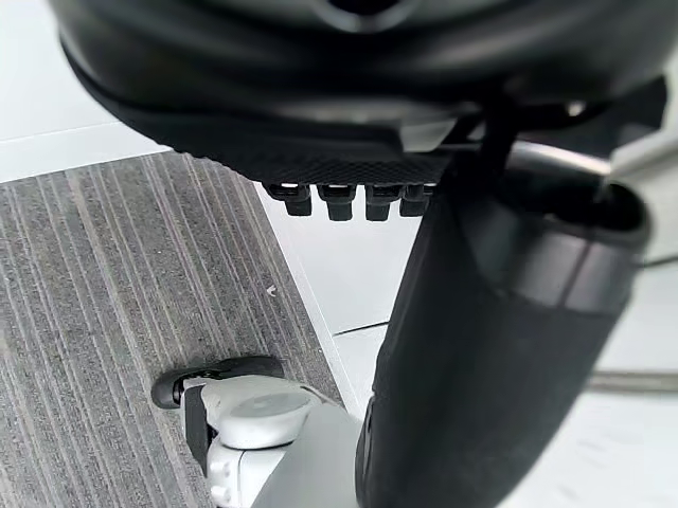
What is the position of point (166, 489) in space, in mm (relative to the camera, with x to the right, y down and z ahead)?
(-287, 340, 485)

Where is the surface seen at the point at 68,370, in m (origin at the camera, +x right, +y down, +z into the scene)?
(-0.429, 0.154, 0.474)

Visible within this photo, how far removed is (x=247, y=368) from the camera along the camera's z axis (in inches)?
20.85

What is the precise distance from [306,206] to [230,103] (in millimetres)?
77

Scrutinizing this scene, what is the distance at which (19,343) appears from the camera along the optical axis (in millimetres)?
460

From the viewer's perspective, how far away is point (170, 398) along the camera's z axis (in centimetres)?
48.2

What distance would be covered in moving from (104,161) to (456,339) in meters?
0.688

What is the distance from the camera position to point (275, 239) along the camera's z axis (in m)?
0.618

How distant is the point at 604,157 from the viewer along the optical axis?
0.155 ft

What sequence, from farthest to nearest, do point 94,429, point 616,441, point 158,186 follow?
1. point 158,186
2. point 94,429
3. point 616,441

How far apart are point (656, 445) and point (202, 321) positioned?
1.868ft

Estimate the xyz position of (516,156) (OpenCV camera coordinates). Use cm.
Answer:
(2.5, -1.7, 4.9)

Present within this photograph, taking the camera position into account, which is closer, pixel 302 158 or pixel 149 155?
pixel 302 158

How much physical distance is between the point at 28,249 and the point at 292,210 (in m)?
0.599

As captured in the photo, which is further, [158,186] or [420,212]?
[158,186]

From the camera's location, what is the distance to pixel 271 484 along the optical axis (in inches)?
7.43

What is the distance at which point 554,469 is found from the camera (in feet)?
0.599

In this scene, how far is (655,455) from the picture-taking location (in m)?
0.130

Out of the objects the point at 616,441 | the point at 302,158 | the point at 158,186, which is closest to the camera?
the point at 302,158

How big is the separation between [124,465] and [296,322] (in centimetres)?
33.1

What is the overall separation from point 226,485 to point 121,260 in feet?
1.488

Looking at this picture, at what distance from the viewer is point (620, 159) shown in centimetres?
14.5

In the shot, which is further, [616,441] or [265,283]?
[265,283]
